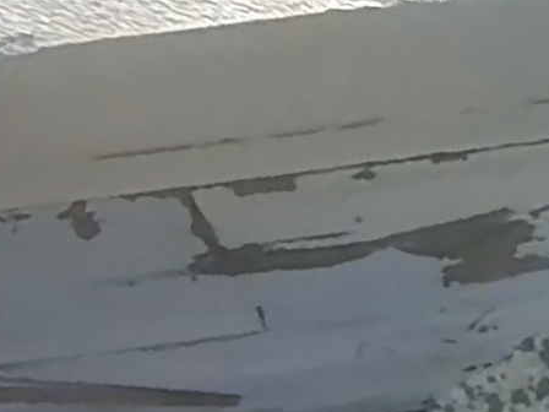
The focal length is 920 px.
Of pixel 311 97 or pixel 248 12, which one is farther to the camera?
pixel 311 97

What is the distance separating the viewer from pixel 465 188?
0.602m

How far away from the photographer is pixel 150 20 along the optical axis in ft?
1.106

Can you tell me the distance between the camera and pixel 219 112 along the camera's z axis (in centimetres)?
48.7

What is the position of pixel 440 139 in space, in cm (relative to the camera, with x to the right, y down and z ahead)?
(9.3, -3.8, 51.4)

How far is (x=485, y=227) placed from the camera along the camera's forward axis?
2.375 ft

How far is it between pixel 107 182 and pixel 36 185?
4.0 centimetres

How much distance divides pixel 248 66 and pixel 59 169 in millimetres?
118

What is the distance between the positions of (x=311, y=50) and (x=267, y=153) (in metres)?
0.064

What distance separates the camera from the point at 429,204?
2.086 ft

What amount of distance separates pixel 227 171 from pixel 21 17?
198mm

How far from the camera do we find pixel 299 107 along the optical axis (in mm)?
499

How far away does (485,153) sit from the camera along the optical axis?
20.92 inches

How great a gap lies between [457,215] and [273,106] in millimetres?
227

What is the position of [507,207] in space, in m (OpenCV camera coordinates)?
(0.175, 0.001, 0.683)

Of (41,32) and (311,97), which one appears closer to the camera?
(41,32)

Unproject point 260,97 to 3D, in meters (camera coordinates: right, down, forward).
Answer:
(-0.007, -0.058, 0.492)

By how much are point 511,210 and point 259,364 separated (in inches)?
45.44

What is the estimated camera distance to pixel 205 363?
5.599 ft

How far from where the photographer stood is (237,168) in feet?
1.709
